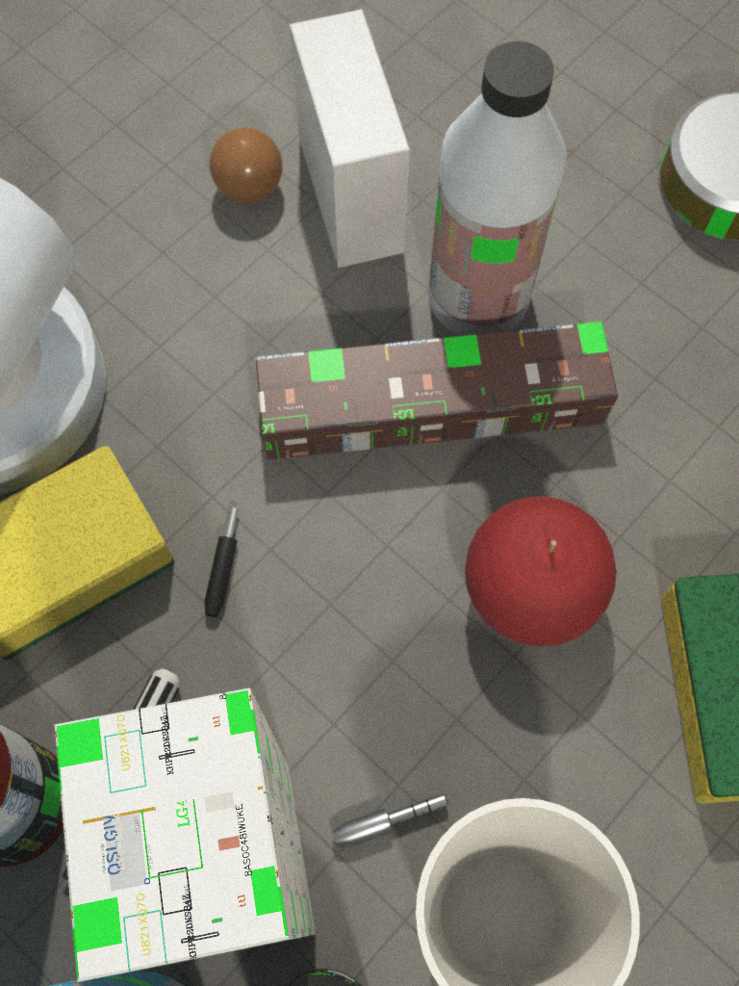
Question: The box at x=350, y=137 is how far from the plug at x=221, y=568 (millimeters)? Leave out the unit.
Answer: 232

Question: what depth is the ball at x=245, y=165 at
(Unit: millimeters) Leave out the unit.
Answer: 641

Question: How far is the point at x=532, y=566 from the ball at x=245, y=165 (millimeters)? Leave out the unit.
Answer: 289

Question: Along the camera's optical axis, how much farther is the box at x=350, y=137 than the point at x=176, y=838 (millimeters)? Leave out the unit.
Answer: 221

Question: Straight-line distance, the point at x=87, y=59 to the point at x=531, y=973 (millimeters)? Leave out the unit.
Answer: 591

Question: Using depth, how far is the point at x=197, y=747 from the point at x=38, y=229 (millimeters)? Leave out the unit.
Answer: 283

